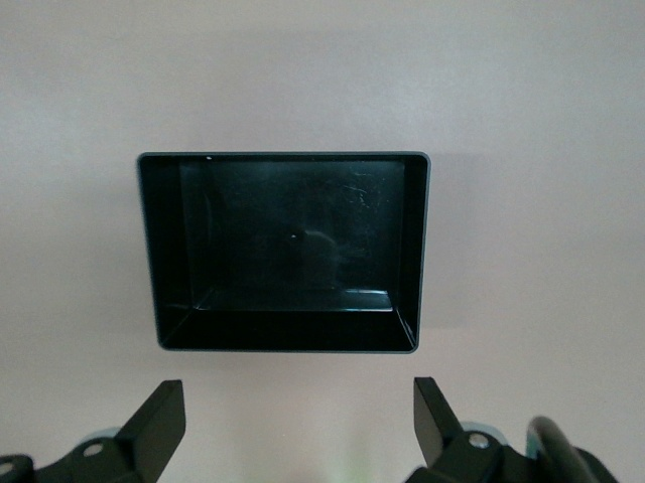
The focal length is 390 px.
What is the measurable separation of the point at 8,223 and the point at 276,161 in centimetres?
40.3

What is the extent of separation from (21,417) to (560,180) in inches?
35.77

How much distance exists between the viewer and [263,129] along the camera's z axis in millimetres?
511

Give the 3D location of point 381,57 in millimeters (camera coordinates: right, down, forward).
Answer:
(70, -230, 482)

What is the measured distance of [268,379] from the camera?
61.0cm

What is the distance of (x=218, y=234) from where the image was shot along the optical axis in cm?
55.2

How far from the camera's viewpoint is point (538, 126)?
0.495m

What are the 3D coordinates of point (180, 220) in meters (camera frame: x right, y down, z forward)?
(-0.198, -0.031, 0.534)

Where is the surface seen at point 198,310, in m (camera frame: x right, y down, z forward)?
(-0.188, 0.100, 0.578)

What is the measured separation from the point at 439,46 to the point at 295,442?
2.036 feet

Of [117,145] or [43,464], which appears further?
[43,464]

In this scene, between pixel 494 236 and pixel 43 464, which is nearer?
pixel 494 236

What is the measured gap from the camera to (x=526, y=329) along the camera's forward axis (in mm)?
568

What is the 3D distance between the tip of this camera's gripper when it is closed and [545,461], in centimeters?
9.5

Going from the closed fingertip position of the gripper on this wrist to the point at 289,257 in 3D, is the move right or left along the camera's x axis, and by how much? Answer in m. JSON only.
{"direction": "left", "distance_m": 0.039}

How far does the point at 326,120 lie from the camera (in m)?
0.504

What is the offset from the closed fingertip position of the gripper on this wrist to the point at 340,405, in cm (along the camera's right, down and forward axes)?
(3.5, 19.7, 45.2)

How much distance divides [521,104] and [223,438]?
0.667 metres

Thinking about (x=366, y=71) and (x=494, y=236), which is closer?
(x=366, y=71)

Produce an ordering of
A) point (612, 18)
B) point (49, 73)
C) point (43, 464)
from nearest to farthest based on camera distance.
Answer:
1. point (612, 18)
2. point (49, 73)
3. point (43, 464)

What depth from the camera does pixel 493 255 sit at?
542 mm

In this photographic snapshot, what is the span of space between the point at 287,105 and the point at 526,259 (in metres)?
0.387

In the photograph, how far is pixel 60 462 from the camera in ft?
0.328

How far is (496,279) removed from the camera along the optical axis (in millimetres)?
551

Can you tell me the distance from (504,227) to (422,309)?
0.160 m

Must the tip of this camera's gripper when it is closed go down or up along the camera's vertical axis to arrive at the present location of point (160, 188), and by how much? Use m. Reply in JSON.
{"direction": "up", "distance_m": 0.127}

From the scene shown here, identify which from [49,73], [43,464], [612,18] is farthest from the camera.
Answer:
[43,464]
